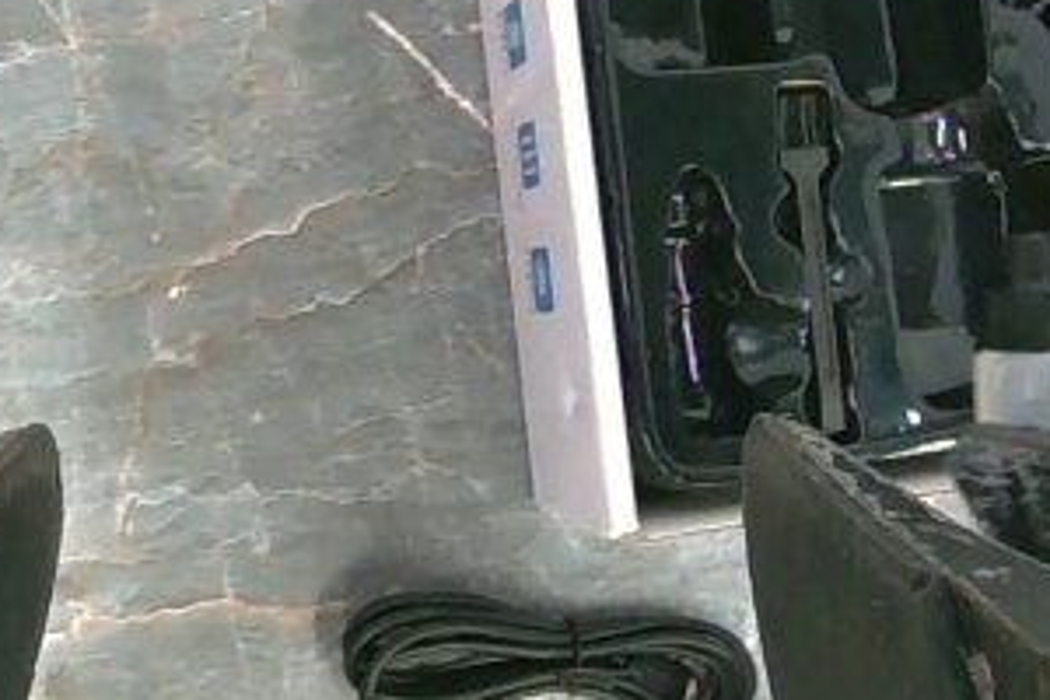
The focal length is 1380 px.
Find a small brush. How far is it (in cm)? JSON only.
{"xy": [803, 106], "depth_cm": 32.3}
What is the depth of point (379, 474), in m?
0.350
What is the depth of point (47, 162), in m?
0.333
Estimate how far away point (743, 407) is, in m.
0.316
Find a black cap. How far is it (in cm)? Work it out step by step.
Location: (1030, 309)
Edge pixels: (1032, 232), (1032, 351)
Span in pixels = 351 - 232 = 119 px
Actual span ≈ 2.4 cm
Depth = focal length · actual span / span in pixels = 1380 · 2.4 / 119 = 27.8 cm
